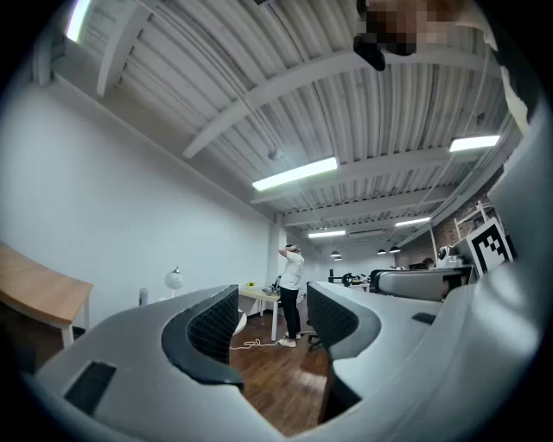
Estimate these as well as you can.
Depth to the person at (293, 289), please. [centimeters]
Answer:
It's roughly 200.0 cm from the lens.
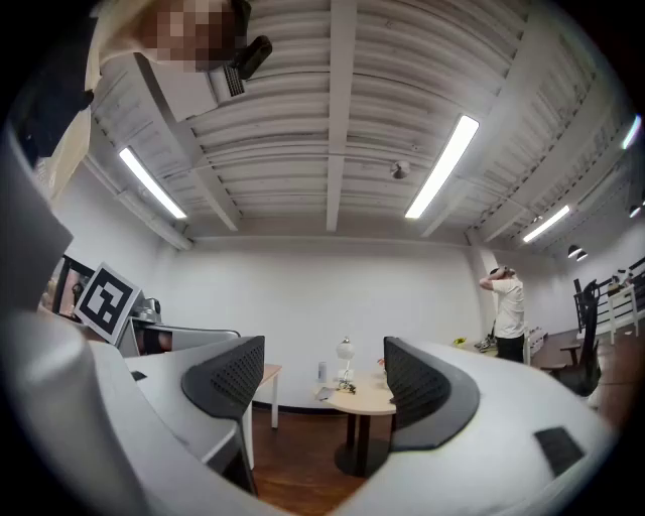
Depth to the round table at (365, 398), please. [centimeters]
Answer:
It's roughly 79.2 cm from the lens.
